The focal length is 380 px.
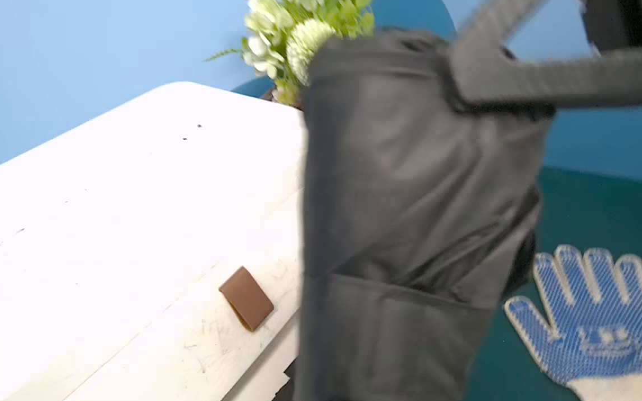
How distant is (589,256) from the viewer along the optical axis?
15.46 inches

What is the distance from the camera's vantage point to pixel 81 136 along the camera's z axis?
12.97 inches

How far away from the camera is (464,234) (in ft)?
0.304

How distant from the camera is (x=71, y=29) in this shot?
505mm

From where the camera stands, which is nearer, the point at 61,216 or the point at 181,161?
the point at 61,216

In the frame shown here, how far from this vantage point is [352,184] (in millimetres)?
92

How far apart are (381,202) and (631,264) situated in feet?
1.434

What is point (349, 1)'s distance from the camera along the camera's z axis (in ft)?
1.421

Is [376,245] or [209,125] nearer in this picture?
[376,245]

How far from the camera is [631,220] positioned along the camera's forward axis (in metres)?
0.415

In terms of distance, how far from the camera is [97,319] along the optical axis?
0.176 metres

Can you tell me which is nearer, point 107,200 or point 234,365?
point 234,365

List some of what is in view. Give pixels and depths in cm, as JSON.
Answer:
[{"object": "blue dotted glove", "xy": [594, 330], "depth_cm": 32.6}, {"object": "umbrella", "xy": [406, 232], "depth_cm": 9.2}]

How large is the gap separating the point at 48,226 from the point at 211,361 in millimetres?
163

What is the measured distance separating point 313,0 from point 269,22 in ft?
0.175

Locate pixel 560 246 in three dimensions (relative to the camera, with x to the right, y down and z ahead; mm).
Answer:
(292, 52, 416)

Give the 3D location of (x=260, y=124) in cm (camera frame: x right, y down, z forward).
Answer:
(-4.5, -5.4, 31.5)

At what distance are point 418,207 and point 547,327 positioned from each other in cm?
34.9
